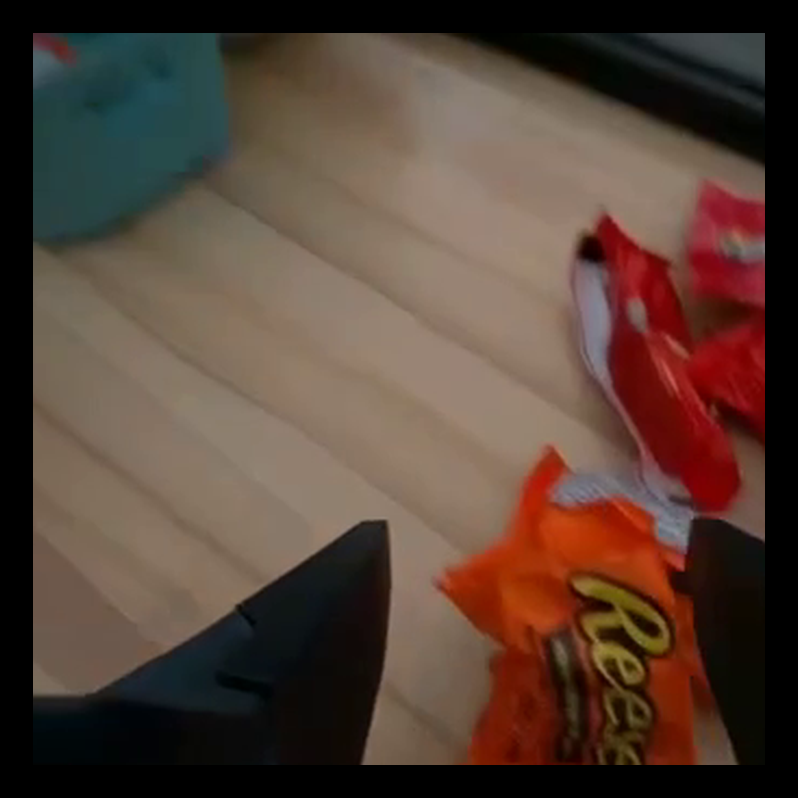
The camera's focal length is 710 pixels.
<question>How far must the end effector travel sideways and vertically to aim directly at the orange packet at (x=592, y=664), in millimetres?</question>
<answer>right by 13 mm / down by 27 mm</answer>
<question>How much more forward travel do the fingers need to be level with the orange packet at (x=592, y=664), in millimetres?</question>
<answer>7 mm</answer>
